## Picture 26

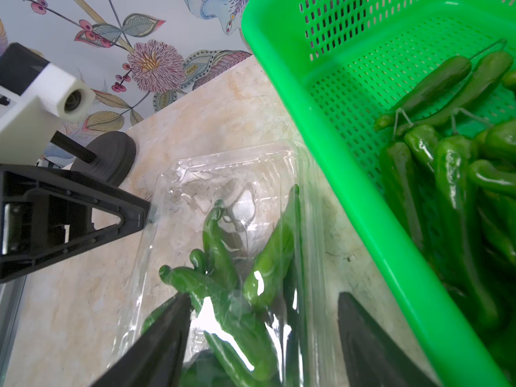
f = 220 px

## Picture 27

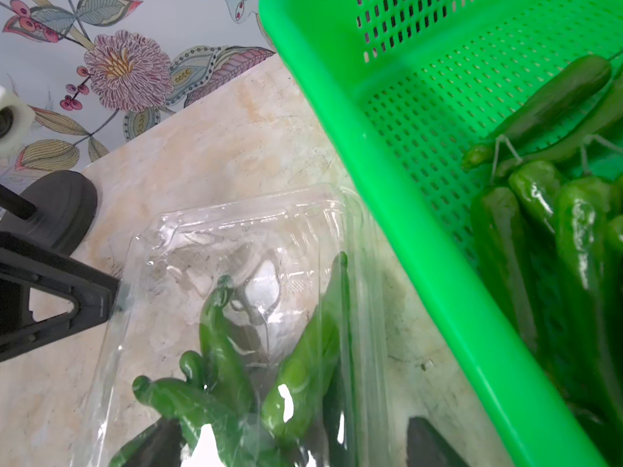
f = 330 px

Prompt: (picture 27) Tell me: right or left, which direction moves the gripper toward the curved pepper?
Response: right

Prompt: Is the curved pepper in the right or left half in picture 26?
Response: right

